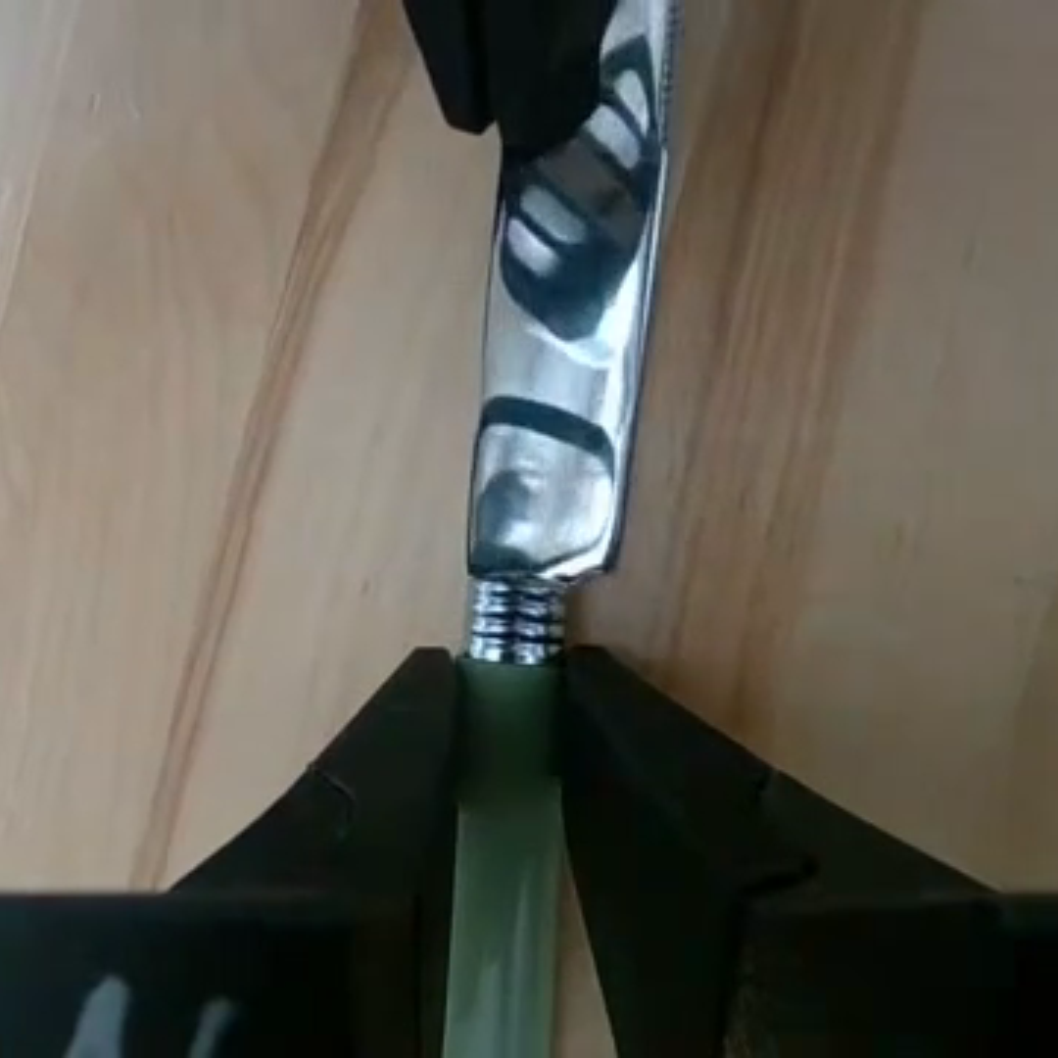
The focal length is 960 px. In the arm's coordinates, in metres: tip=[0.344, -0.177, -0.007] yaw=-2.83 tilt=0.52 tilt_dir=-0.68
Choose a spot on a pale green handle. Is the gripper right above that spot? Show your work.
Pale green handle: at (509, 809)
Where the gripper would land: (498, 703)
Gap right in the picture ≈ 0.004 m
Gap up in the picture ≈ -0.010 m
Picture right, in the arm's axes = (cos(yaw), sin(yaw)) = (cos(-2.83), sin(-2.83)) = (-0.952, -0.307)
Picture up, in the arm's axes = (-sin(yaw), cos(yaw)) = (0.307, -0.952)
Move = gap right × picture right + gap up × picture up = 0.004 × (-0.952, -0.307) + (-0.010) × (0.307, -0.952) = (-0.007, 0.008) m
New position = tip + move = (0.344, -0.177) + (-0.007, 0.008) = (0.337, -0.169) m
Length of the move = √((-0.007)² + 0.008²) = 0.011 m
Lined up (within 0.02 m)? 0.011 < 0.02, so yes
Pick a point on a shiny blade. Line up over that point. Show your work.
Shiny blade: at (565, 383)
Where the gripper would land: (498, 703)
Gap right in the picture ≈ 0.010 m
Gap up in the picture ≈ 0.032 m
Picture right, in the arm's axes = (cos(yaw), sin(yaw)) = (cos(-2.83), sin(-2.83)) = (-0.952, -0.307)
Picture up, in the arm's axes = (-sin(yaw), cos(yaw)) = (0.307, -0.952)
Move = gap right × picture right + gap up × picture up = 0.010 × (-0.952, -0.307) + 0.032 × (0.307, -0.952) = (0.000, -0.034) m
New position = tip + move = (0.344, -0.177) + (0.000, -0.034) = (0.344, -0.211) m
Length of the move = √(0.000² + (-0.034)²) = 0.034 m
Lined up before the move (within 0.02 m)? 0.034 ≥ 0.02, so no
